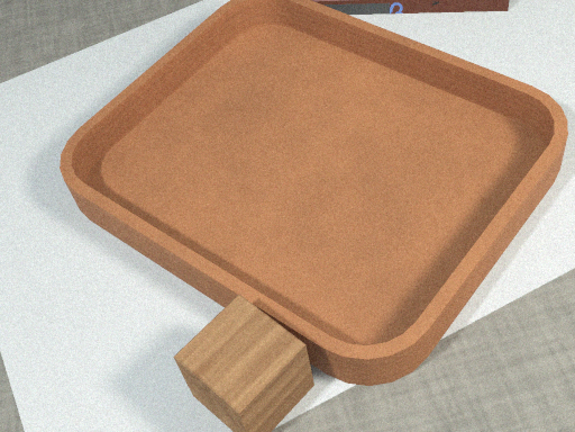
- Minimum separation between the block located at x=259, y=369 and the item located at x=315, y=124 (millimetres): 4
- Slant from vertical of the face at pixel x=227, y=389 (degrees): 90
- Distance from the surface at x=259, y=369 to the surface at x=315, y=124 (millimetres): 162
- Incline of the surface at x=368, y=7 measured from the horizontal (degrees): 90
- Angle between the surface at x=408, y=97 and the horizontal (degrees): 0
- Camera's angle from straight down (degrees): 38
